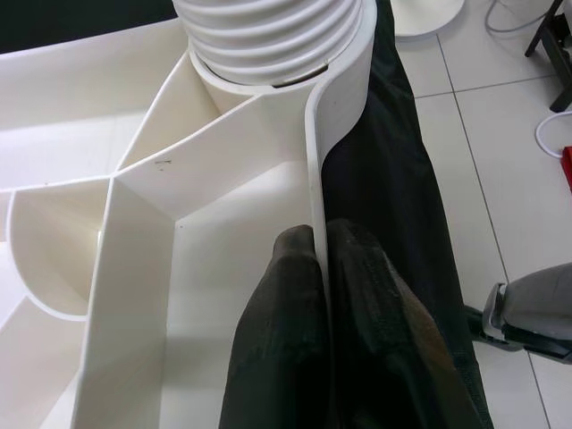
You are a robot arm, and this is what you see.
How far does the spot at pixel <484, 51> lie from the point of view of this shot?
Looks like 35.5 inches.
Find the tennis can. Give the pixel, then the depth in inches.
I don't see any tennis can in this image.
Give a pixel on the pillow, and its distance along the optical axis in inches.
This photo doesn't show any pillow.
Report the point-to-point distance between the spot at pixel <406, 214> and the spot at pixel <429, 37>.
approx 39.0 inches
